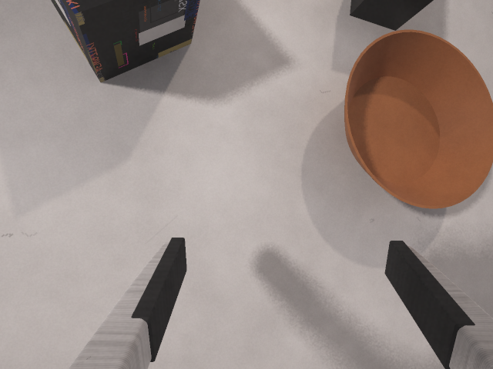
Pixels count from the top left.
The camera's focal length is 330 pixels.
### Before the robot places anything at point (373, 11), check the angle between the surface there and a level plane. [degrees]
90

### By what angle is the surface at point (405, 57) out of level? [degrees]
58

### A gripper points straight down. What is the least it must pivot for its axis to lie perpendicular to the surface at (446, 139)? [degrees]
57

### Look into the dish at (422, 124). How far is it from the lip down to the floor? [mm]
25

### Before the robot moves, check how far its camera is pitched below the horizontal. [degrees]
73

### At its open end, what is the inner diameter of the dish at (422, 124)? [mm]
99

